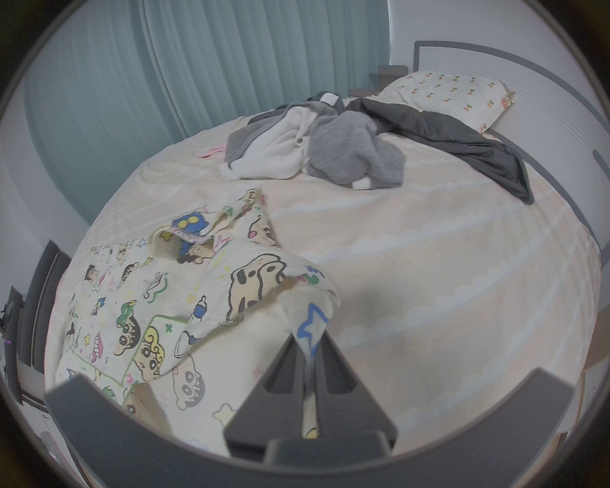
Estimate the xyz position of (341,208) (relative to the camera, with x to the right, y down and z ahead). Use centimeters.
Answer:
(4.5, -4.3, 19.7)

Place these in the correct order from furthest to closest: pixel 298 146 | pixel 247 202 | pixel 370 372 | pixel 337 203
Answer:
1. pixel 298 146
2. pixel 337 203
3. pixel 247 202
4. pixel 370 372

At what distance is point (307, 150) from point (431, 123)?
320 millimetres

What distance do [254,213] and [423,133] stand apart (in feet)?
1.373

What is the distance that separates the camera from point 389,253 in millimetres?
153

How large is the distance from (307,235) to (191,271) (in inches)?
5.27

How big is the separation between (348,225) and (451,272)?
12.0 centimetres

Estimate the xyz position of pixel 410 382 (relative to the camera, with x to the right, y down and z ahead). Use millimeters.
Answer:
(78, 103, 86)

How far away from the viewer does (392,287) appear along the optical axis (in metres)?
0.134

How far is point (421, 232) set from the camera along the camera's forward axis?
161 millimetres

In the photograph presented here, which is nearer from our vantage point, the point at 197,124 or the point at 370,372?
the point at 370,372

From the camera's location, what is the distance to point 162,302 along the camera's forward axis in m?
0.136

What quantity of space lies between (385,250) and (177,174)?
53.0 centimetres

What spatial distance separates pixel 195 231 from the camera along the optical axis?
0.527ft

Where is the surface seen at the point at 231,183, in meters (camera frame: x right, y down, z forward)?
(-0.127, -0.104, 0.260)

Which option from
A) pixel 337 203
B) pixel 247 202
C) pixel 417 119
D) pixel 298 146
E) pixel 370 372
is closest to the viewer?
pixel 370 372

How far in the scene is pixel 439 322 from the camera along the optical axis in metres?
0.108

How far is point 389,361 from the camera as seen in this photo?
10.0 cm

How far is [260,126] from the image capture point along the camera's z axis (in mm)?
238

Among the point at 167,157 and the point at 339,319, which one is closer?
the point at 339,319

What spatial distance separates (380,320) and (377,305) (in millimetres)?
13

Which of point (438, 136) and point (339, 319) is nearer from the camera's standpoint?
point (339, 319)

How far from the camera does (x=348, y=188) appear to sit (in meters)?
0.219
